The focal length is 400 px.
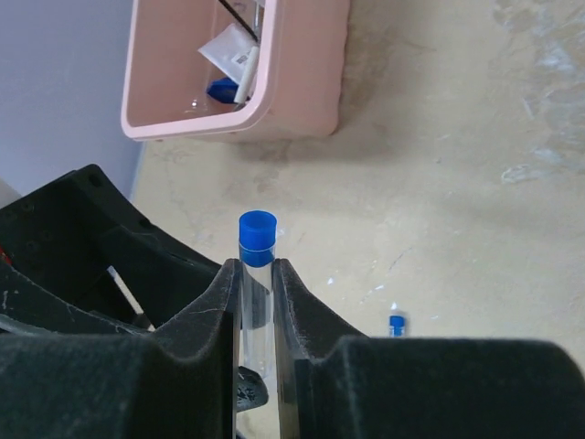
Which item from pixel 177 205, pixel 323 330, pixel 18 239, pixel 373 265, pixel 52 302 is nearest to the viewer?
pixel 323 330

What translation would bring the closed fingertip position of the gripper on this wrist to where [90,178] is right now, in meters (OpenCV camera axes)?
(-0.084, -0.037, 0.035)

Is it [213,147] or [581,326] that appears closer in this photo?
[581,326]

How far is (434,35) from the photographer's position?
0.372 meters

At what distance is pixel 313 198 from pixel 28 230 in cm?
31.2

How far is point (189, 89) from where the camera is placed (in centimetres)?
47.6

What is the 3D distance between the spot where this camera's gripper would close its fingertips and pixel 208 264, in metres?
0.042

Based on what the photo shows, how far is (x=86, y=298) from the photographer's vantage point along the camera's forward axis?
0.175 meters

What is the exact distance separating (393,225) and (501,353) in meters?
0.355

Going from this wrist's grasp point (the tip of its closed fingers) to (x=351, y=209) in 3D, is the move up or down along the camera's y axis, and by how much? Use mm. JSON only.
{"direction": "up", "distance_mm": 27}

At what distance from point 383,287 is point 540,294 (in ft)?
0.410

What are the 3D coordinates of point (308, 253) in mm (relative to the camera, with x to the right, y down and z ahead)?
(17, 38, 437)

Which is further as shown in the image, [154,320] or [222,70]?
[222,70]

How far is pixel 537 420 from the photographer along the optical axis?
0.105ft

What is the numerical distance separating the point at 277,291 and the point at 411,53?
34.3 cm

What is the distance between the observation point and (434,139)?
0.365 meters

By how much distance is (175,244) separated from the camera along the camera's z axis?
18.7 cm

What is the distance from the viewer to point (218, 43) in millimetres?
471

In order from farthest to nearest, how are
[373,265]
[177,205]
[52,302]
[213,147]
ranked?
[177,205] → [213,147] → [373,265] → [52,302]

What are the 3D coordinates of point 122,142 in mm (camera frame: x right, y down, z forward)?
(-302, -136, 682)

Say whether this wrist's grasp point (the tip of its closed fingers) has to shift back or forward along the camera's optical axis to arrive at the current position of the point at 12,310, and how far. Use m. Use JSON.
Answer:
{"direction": "back", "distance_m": 0.027}

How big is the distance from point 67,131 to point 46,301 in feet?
1.896

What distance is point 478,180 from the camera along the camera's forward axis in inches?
13.41

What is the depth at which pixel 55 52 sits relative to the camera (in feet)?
1.860

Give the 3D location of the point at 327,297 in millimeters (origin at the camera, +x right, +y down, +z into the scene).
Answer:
(36, 82, 419)

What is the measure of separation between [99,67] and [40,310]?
60.5 cm

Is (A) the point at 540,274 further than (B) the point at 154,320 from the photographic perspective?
Yes
